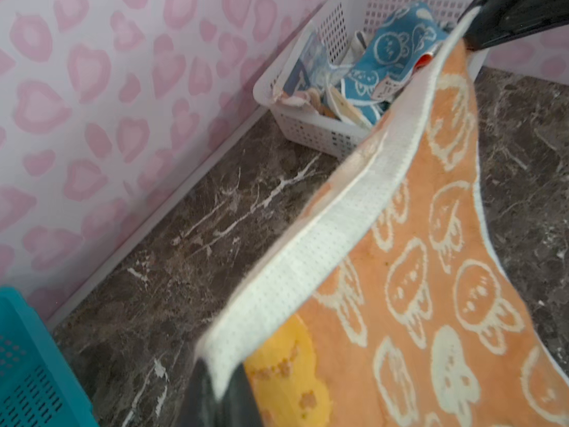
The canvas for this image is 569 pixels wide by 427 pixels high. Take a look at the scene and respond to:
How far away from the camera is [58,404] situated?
39.5 centimetres

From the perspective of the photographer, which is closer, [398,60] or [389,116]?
[389,116]

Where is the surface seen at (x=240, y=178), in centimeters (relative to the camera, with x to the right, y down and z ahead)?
(-7.6, -5.5, 56.6)

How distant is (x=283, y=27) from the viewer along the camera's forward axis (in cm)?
64.1

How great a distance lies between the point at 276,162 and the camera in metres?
0.578

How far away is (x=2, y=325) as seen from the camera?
1.246 feet

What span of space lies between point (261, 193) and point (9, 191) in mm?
341

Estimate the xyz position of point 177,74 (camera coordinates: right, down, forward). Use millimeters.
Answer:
(-160, -194, 484)

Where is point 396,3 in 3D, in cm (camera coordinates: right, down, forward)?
(19.4, -35.4, 64.3)

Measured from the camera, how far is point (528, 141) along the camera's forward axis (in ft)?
1.846

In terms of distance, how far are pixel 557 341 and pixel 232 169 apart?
0.430 metres

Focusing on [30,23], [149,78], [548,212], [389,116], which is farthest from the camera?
[548,212]

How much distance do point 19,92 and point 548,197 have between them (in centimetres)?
64.4

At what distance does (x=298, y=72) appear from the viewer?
1.885 feet

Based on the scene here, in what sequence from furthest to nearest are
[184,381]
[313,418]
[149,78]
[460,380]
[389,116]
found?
1. [149,78]
2. [184,381]
3. [460,380]
4. [389,116]
5. [313,418]

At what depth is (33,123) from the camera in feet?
1.124

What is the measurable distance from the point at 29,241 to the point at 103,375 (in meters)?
0.184

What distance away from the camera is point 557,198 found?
511 mm

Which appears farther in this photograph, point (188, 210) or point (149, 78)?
point (188, 210)

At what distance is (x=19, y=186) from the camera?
1.177 feet

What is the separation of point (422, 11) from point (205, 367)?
0.637m

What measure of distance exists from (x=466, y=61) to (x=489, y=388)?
0.715 ft

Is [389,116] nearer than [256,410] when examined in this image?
No
